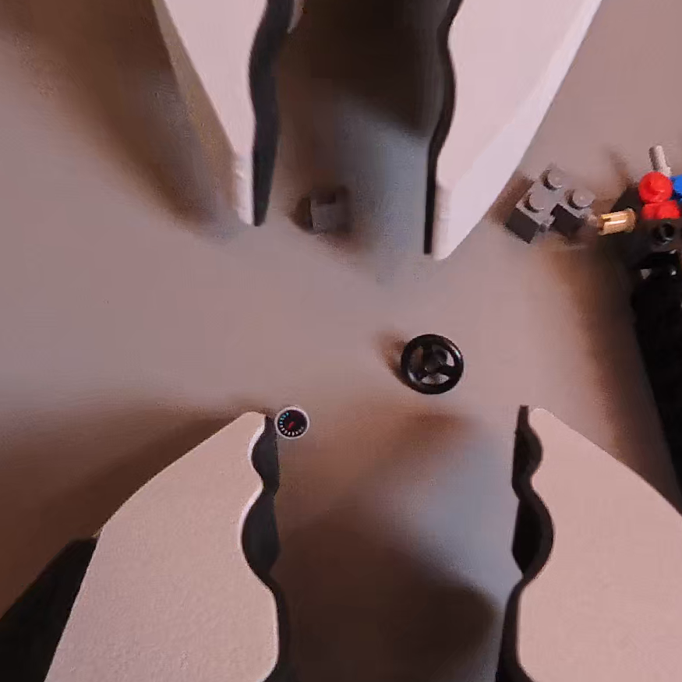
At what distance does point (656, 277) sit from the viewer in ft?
0.489

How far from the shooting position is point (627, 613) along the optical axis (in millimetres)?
71

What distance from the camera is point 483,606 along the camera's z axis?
13.8cm

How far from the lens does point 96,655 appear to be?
7.1cm

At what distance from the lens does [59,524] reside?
5.81 inches

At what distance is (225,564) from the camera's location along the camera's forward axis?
8.4cm

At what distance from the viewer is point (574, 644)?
0.220 feet
